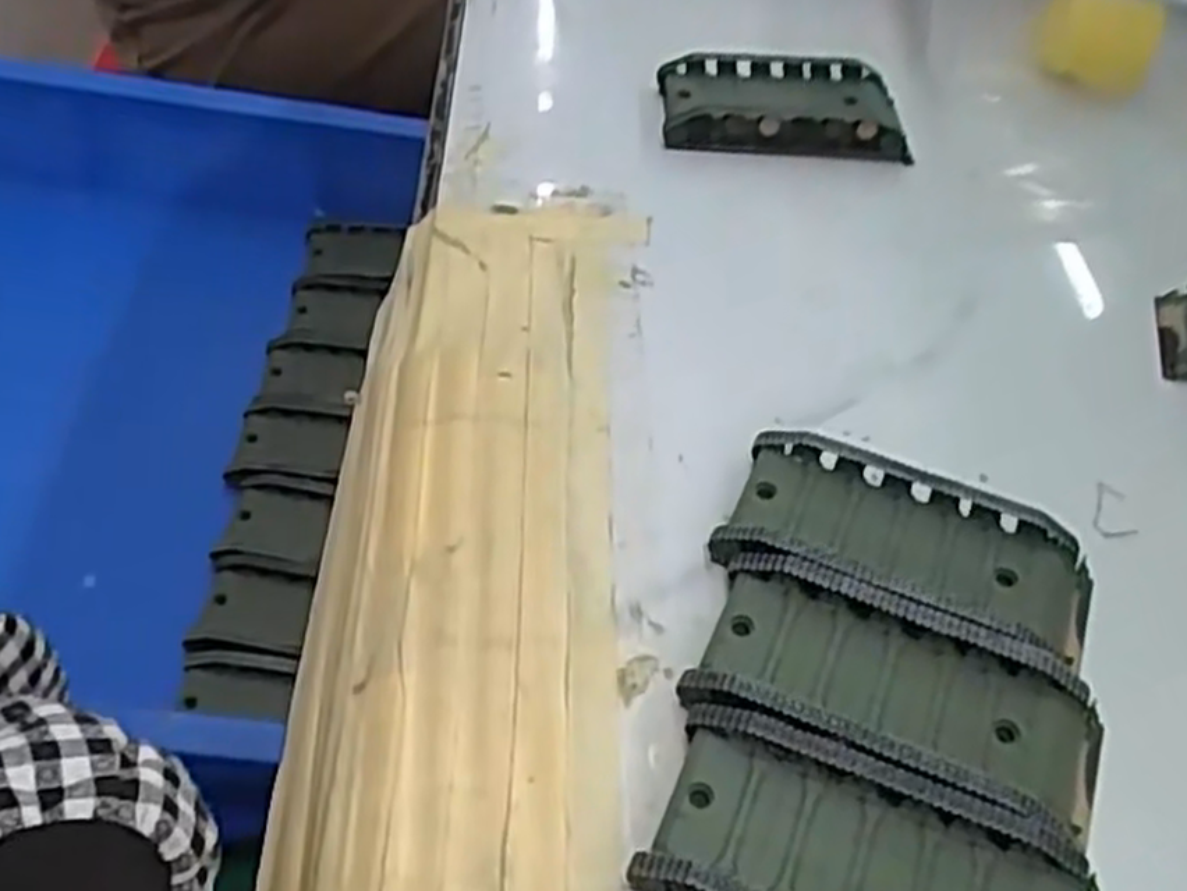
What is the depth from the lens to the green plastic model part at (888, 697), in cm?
26.6
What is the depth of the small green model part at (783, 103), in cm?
43.3
